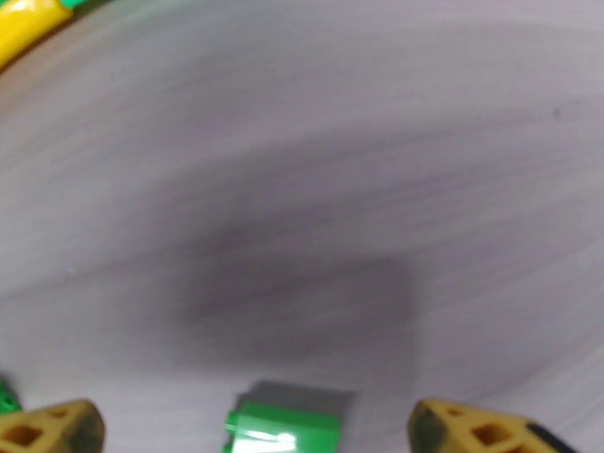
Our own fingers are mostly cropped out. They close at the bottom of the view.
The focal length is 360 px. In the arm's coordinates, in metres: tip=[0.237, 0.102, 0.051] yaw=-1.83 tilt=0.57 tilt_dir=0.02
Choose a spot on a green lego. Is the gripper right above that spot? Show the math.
Green lego: at (285, 449)
Where the gripper would land: (283, 385)
Gap right in the image: about 0.002 m
Gap up in the image: about -0.021 m
Image right, in the arm's axes = (cos(yaw), sin(yaw)) = (cos(-1.83), sin(-1.83)) = (-0.256, -0.967)
Image up, in the arm's axes = (-sin(yaw), cos(yaw)) = (0.967, -0.256)
Move = gap right * image right + gap up * image up = 0.002 * (-0.256, -0.967) + (-0.021) * (0.967, -0.256) = (-0.021, 0.003) m
Target = tip + move = (0.237, 0.102) + (-0.021, 0.003) = (0.216, 0.105) m
Distance to move = sqrt((-0.021)^2 + 0.003^2) = 0.021 m
Lined up (within 0.02 m)? 0.021 >= 0.02, so no
